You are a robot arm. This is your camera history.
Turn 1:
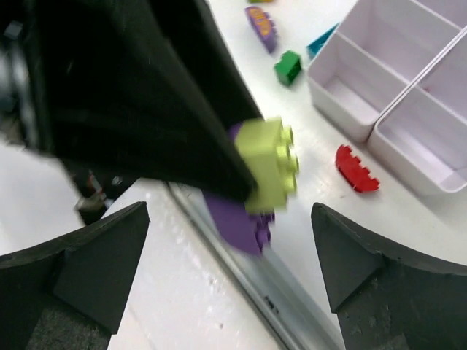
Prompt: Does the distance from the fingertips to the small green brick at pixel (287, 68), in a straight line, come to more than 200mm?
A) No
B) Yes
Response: B

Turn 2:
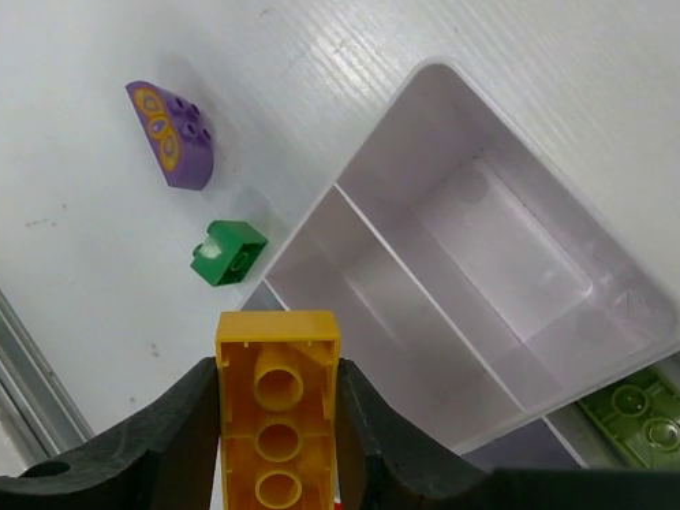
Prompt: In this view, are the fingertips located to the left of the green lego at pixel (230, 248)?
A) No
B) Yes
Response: A

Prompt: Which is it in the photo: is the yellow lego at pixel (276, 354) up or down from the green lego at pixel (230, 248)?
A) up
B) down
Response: B

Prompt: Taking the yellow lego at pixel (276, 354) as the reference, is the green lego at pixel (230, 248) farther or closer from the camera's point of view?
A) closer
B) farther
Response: B

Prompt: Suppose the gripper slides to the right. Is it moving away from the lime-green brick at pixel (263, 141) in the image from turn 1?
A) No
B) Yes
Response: A

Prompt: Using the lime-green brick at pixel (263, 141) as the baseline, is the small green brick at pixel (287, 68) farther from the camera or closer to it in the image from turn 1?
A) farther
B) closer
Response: A

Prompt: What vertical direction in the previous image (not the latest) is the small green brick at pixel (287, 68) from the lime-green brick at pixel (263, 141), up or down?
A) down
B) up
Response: B

